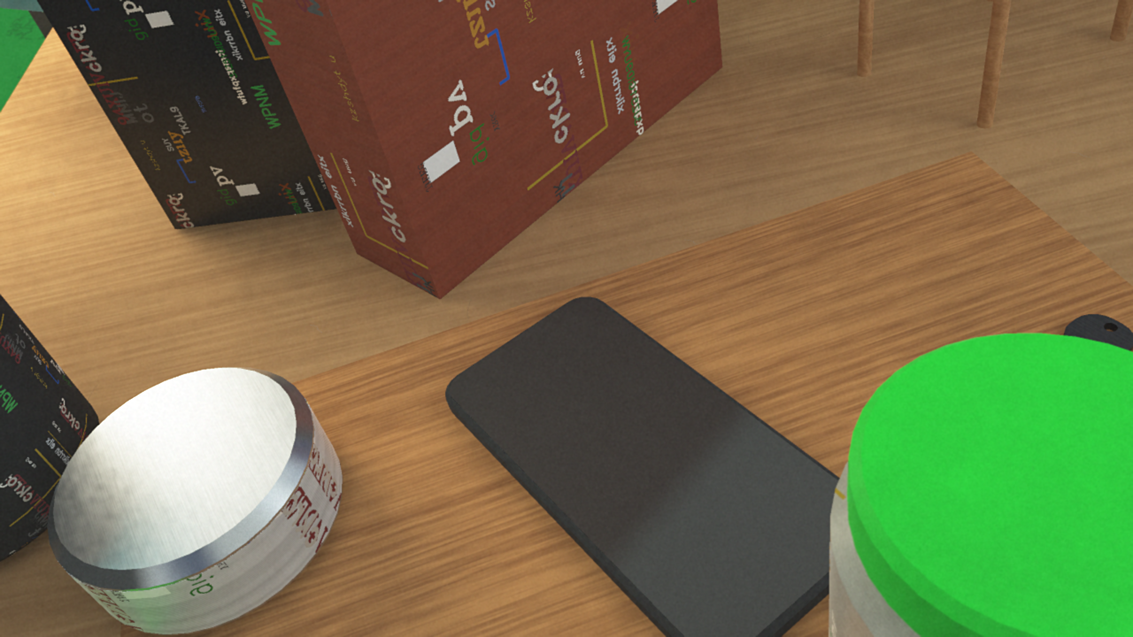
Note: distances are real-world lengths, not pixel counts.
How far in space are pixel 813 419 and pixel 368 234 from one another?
0.194 metres

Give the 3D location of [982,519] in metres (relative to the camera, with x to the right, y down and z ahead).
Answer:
(0.064, 0.031, 0.144)

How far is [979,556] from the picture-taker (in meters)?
0.140

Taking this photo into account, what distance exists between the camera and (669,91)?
439mm

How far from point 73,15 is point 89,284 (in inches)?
4.80

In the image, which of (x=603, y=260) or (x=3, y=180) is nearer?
(x=603, y=260)

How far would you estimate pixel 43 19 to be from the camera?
67.3 centimetres

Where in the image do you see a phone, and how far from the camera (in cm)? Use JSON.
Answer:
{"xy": [655, 473], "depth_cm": 28.8}

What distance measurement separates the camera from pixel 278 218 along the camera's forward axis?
44.3cm

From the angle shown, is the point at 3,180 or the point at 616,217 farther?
the point at 3,180

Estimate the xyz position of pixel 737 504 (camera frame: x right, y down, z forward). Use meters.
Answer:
(0.050, 0.054, 0.274)

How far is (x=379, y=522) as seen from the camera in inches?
11.97

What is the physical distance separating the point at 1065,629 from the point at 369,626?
201 mm

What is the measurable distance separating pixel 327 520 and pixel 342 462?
0.103 ft

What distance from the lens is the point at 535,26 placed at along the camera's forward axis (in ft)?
1.182

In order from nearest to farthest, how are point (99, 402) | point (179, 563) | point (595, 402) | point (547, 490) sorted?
point (179, 563) < point (547, 490) < point (595, 402) < point (99, 402)

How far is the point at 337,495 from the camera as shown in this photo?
0.306 meters

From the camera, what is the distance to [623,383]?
316mm
